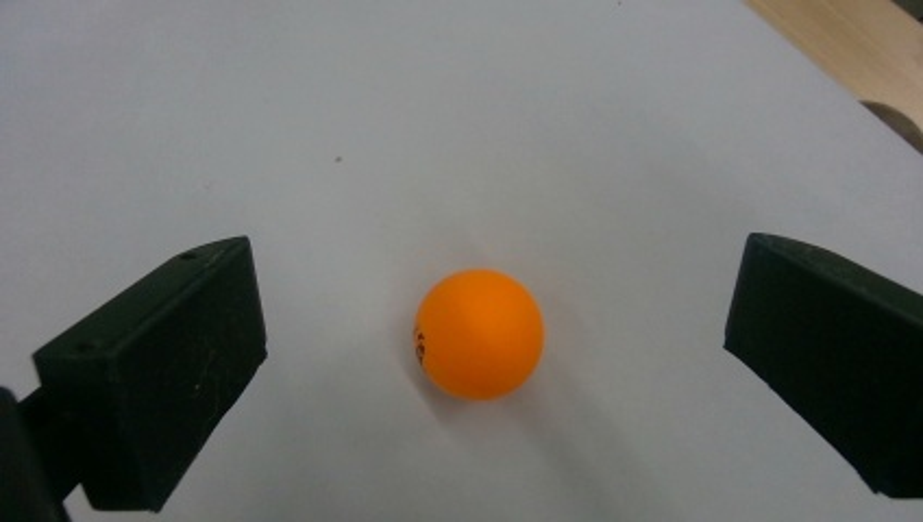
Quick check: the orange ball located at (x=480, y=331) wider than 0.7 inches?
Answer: Yep.
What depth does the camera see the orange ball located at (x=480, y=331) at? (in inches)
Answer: 5.2 inches.
